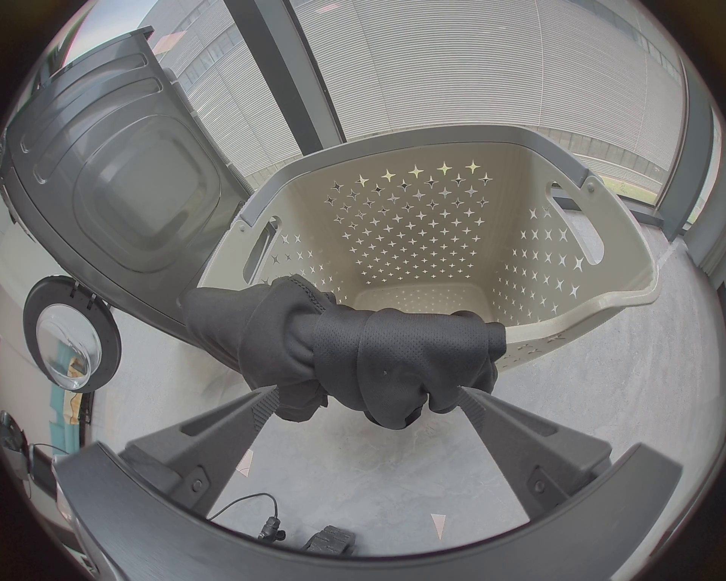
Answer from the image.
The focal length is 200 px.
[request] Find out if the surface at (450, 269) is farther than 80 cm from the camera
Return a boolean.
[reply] False
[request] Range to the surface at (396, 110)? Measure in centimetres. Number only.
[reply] 43.4
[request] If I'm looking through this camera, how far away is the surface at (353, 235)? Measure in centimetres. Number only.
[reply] 36.3
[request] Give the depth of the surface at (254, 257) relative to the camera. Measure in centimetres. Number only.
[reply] 23.6
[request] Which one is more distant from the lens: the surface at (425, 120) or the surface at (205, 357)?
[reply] surface at (205, 357)
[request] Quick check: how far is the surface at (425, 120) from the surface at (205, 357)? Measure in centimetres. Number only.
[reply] 106.2
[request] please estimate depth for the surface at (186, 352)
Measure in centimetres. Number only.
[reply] 61.9
